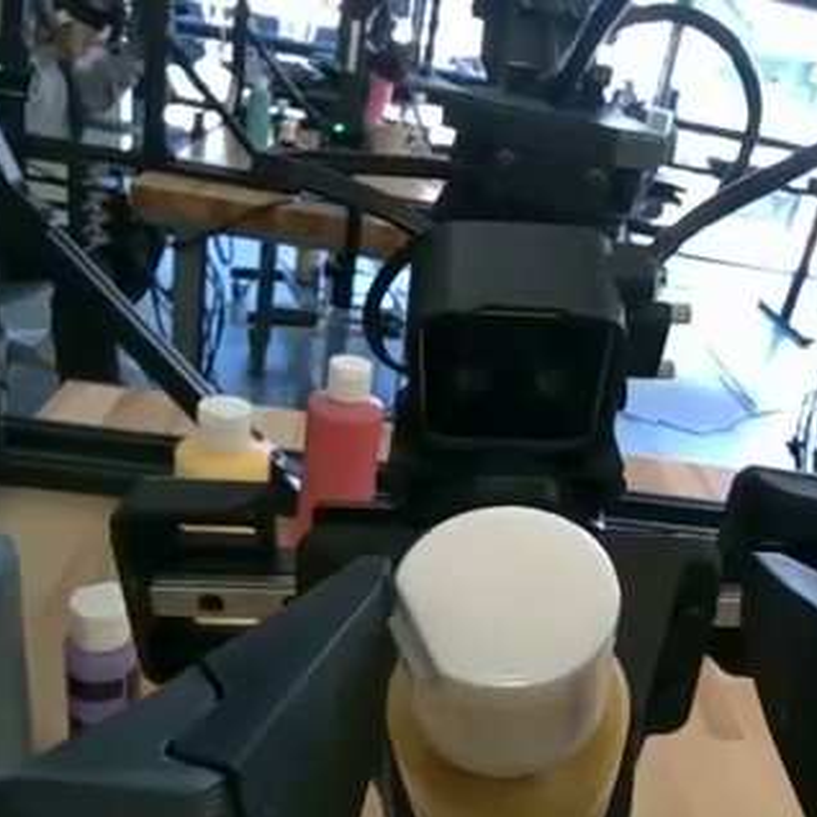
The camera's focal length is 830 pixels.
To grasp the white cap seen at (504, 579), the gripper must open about 25 millimeters.
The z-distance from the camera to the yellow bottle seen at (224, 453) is 440 millimeters.
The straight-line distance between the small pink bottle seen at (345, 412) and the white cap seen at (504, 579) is 441 millimeters.
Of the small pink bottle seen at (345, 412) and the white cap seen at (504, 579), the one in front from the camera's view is the white cap.
